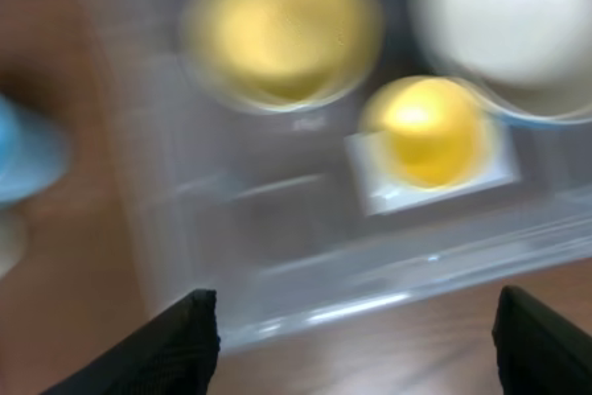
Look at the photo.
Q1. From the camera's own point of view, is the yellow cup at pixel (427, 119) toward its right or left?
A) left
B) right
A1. B

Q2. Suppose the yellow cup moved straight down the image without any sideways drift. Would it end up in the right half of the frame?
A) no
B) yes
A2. B

